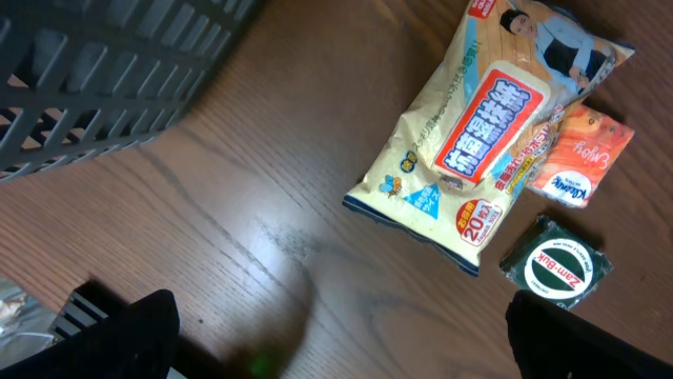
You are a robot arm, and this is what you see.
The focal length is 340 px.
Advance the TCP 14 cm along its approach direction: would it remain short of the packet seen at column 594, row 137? yes
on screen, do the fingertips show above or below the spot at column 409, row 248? below
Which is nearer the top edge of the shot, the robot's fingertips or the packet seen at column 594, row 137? the packet seen at column 594, row 137
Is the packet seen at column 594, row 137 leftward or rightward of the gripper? right
